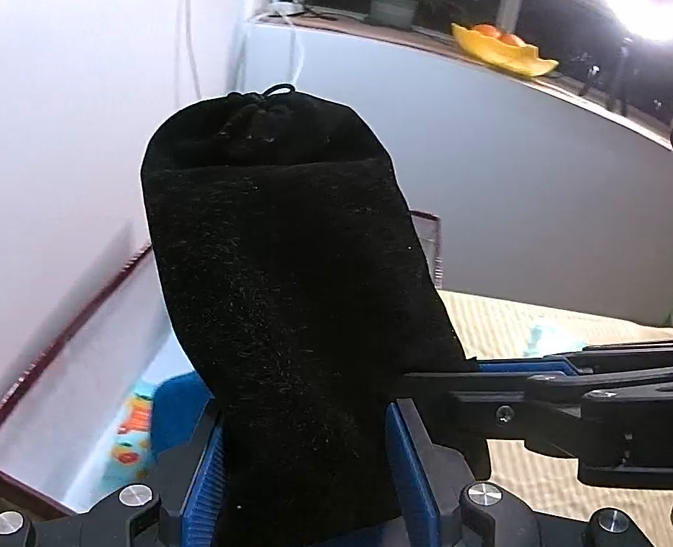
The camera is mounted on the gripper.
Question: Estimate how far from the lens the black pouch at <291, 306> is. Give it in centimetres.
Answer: 14.1 centimetres

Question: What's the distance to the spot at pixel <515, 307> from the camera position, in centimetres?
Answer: 44.6 centimetres

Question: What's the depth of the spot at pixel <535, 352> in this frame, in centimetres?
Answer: 39.4 centimetres

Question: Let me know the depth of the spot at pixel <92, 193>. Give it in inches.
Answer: 9.9 inches

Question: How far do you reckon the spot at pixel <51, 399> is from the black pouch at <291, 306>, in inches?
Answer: 5.8 inches

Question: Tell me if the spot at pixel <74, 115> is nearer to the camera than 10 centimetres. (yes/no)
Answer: no

